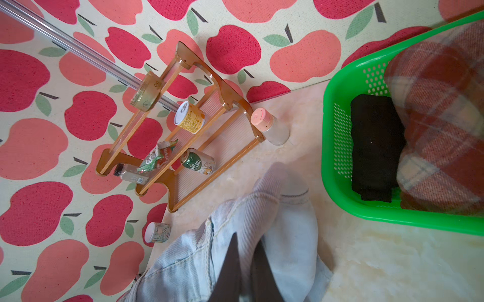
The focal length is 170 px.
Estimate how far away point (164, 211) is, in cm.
85.3
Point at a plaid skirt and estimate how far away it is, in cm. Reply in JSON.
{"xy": [440, 117], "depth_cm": 21.4}
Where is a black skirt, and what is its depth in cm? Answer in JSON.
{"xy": [374, 146], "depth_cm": 28.0}
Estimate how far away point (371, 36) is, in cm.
36.5
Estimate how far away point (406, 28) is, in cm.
33.6
